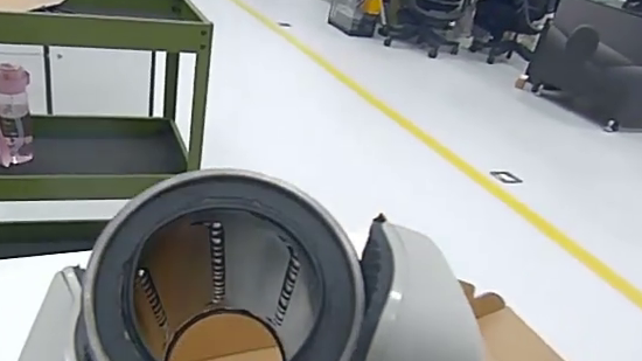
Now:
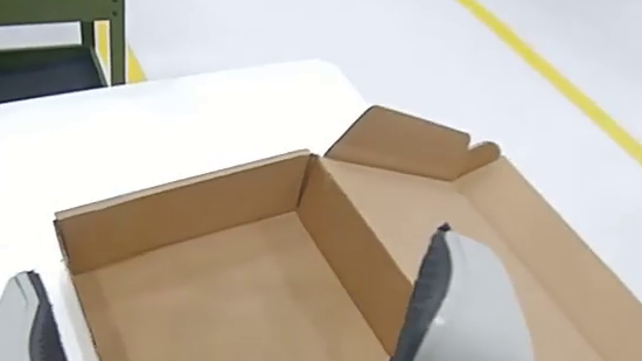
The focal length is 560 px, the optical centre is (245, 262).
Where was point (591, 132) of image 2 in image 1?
[627, 308]
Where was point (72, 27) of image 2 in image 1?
hidden
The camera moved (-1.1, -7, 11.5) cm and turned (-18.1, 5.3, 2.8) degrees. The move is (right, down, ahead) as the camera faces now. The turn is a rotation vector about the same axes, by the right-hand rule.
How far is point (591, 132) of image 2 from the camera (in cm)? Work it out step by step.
Same point in image 1: (627, 308)
Lens distortion: too large to triangulate
Depth by eye ≈ 161.3 cm
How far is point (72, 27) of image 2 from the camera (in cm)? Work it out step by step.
Same point in image 1: hidden, so can't triangulate
Depth by eye ≈ 159.6 cm
